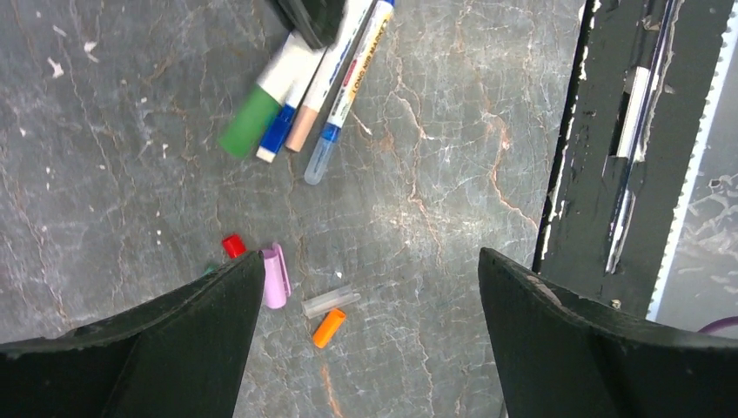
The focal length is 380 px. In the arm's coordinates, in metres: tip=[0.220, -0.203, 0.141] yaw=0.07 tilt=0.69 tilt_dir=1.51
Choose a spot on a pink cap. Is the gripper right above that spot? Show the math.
Pink cap: at (278, 291)
Where the gripper would land: (352, 199)
Offset right in the picture: about -0.054 m
Offset up in the picture: about -0.061 m
Picture right, in the arm's axes = (cos(yaw), sin(yaw)) = (cos(0.07), sin(0.07)) = (0.998, 0.070)
Picture up, in the arm's axes = (-sin(yaw), cos(yaw)) = (-0.070, 0.998)
Move = offset right * picture right + offset up * picture up = -0.054 * (0.998, 0.070) + (-0.061) * (-0.070, 0.998) = (-0.050, -0.065) m
New position = tip + move = (0.220, -0.203) + (-0.050, -0.065) = (0.170, -0.268) m
Distance to move = sqrt((-0.050)^2 + (-0.065)^2) = 0.082 m
Lined up (within 0.02 m)? 0.082 >= 0.02, so no
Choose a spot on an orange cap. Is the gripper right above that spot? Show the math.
Orange cap: at (334, 320)
Where the gripper would land: (352, 199)
Offset right in the picture: about -0.015 m
Offset up in the picture: about -0.092 m
Picture right, in the arm's axes = (cos(yaw), sin(yaw)) = (cos(0.07), sin(0.07)) = (0.998, 0.070)
Picture up, in the arm's axes = (-sin(yaw), cos(yaw)) = (-0.070, 0.998)
Move = offset right * picture right + offset up * picture up = -0.015 * (0.998, 0.070) + (-0.092) * (-0.070, 0.998) = (-0.009, -0.093) m
New position = tip + move = (0.220, -0.203) + (-0.009, -0.093) = (0.211, -0.296) m
Distance to move = sqrt((-0.009)^2 + (-0.093)^2) = 0.093 m
Lined up (within 0.02 m)? 0.093 >= 0.02, so no
